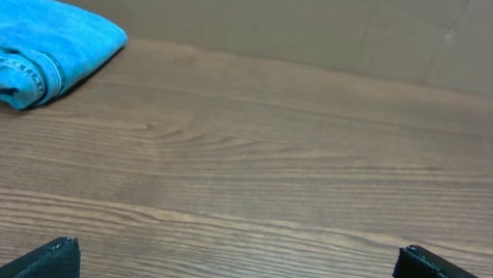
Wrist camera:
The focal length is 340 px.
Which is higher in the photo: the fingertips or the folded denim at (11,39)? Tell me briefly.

In the photo, the folded denim at (11,39) appears higher than the fingertips.

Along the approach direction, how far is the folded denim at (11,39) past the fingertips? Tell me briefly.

About 33.1 cm, forward only.

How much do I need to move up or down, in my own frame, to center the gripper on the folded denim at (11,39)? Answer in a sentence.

You need 0.4 cm up.

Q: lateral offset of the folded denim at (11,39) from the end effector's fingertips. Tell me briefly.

27.0 cm left, more or less.

